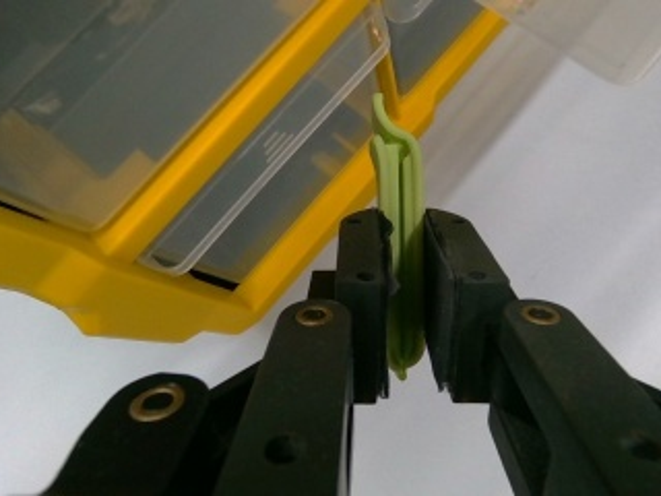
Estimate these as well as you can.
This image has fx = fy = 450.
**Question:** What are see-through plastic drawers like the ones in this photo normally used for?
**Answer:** Storing and sorting small items

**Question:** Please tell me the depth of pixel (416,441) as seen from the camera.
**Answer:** 8.3 in

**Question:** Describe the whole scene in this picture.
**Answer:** A black two-fingered gripper holds a thin light-green plastic piece, which looks like a clip, between its jaws. Behind it is a yellow-framed unit with clear plastic drawers, resting on a plain pale surface.

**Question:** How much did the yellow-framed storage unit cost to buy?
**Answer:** The photo can't show what the storage unit cost.

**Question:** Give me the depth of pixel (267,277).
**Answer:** 8.8 in

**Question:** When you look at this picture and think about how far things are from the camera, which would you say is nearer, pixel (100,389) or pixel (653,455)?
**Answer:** pixel (653,455)

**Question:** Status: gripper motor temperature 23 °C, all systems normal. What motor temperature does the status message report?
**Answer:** The reported motor temperature is 23 °C.

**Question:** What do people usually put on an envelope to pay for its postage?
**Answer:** A stamp

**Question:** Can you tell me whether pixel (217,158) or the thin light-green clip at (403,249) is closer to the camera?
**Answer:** the thin light-green clip at (403,249)

